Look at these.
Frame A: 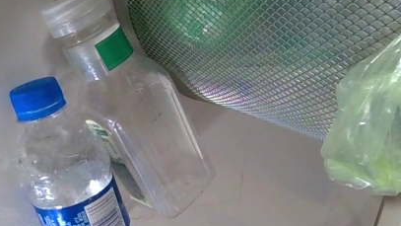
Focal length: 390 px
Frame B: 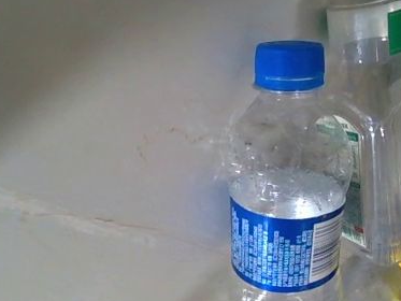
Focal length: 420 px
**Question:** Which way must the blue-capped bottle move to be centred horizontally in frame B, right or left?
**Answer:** Left

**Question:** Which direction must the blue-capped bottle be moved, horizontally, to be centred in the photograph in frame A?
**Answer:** Right

